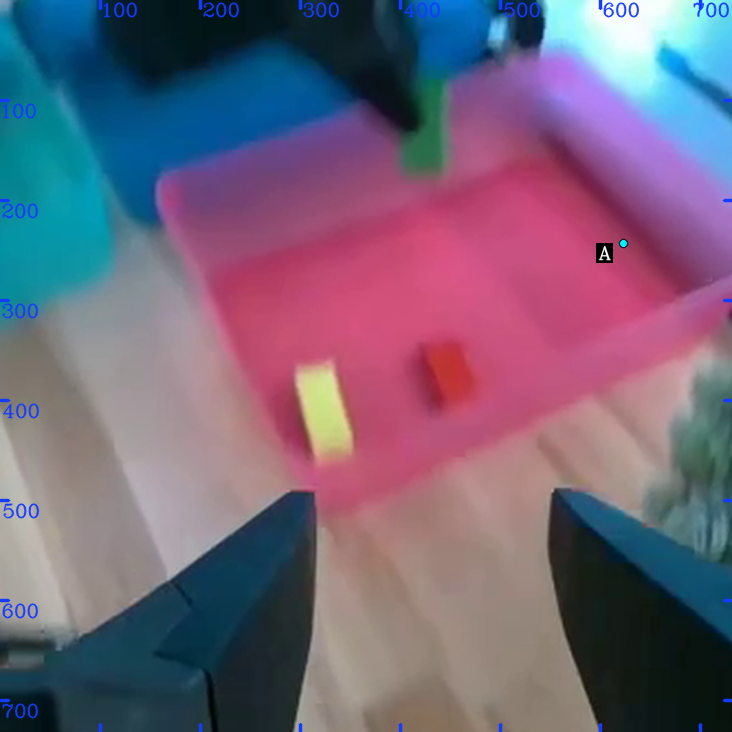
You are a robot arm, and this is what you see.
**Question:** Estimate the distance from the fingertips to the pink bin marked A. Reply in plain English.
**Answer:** 35.7 cm from the fingertips.

